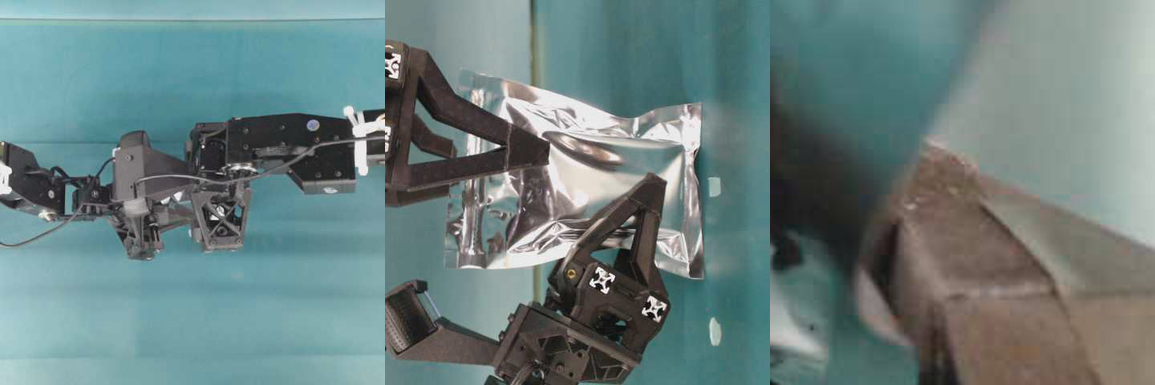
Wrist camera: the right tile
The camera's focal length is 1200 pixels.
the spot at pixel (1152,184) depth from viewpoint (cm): 20.4
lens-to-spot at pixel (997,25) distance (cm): 20.6
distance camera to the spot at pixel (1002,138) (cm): 19.9
